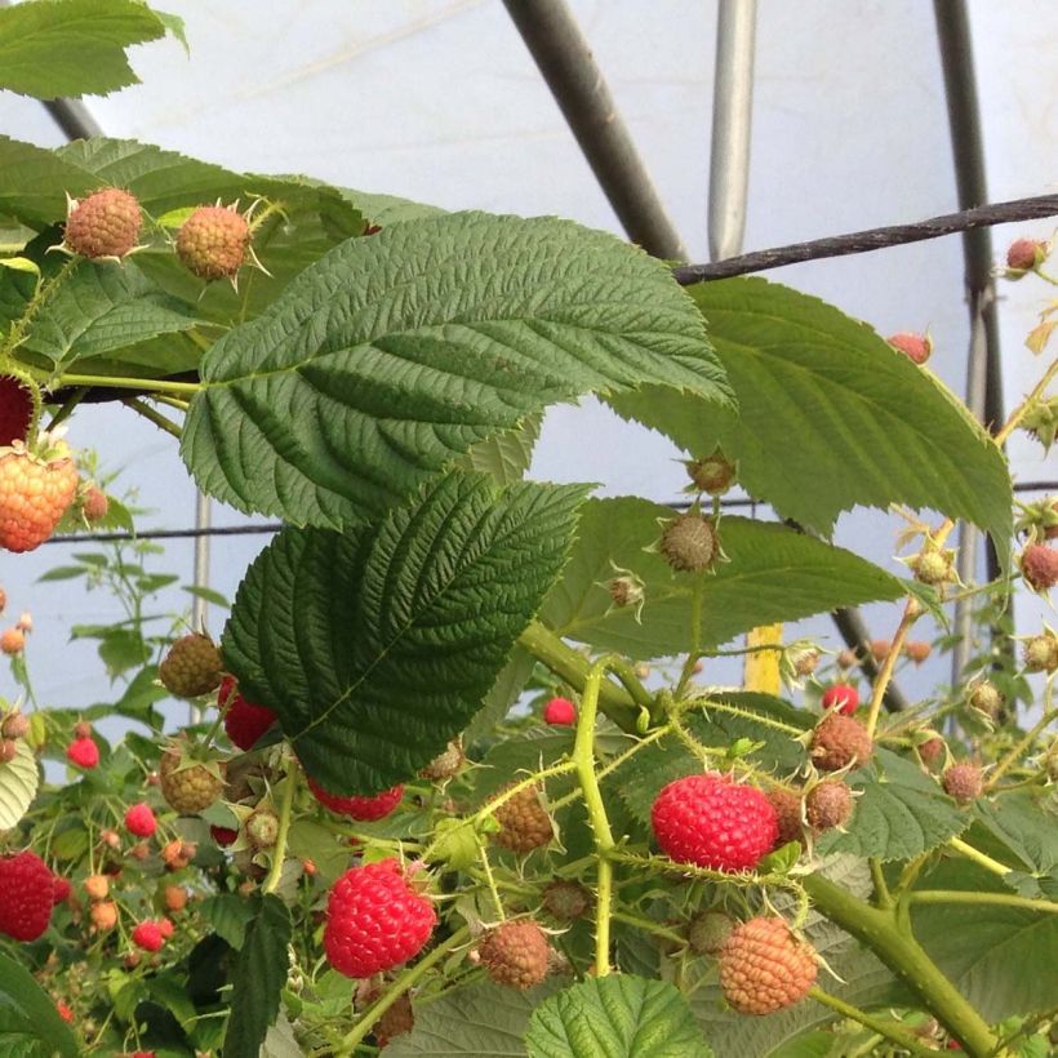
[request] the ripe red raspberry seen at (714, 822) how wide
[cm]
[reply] about 1.7 cm
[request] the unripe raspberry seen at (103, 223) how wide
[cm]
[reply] about 1.4 cm
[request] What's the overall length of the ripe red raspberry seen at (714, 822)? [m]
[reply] about 0.024 m
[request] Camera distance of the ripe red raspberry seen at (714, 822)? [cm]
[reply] about 37.1 cm
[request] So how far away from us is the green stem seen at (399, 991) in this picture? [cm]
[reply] about 41.8 cm
